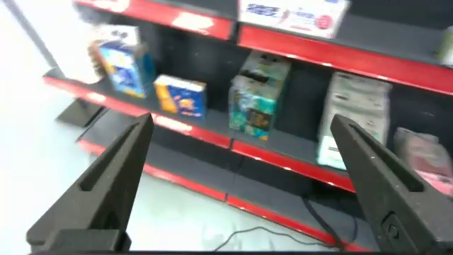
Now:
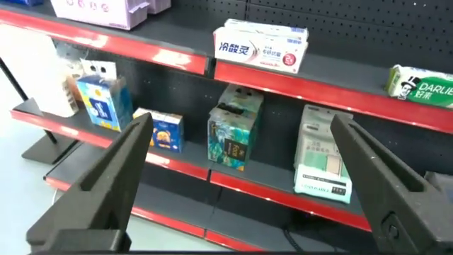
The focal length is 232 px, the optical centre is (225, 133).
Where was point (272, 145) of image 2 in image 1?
[296, 115]
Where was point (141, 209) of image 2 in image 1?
[165, 172]
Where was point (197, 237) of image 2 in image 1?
[218, 200]
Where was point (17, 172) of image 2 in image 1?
[54, 134]
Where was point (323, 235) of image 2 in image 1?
[343, 205]
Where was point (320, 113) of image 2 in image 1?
[351, 81]
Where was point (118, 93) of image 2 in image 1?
[141, 60]
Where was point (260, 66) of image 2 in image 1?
[289, 30]
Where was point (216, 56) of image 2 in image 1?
[242, 19]
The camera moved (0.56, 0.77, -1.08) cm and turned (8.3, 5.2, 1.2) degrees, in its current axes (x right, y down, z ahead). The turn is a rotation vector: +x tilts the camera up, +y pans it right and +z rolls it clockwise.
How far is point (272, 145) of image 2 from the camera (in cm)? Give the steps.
Match in image 1: (296, 115)
Lens distortion: small
Without the rotation = (296, 115) rotated by (-8.3, -5.2, -1.2) degrees = (273, 147)
Shift in y = 147 - 145 = 2 px, too small to triangulate
Estimated depth ≈ 90.2 cm
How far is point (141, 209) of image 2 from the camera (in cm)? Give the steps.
Match in image 1: (165, 172)
Lens distortion: small
Without the rotation = (165, 172) rotated by (-8.3, -5.2, -1.2) degrees = (140, 211)
Shift in y = 211 - 209 = 2 px, too small to triangulate
Estimated depth ≈ 108.2 cm
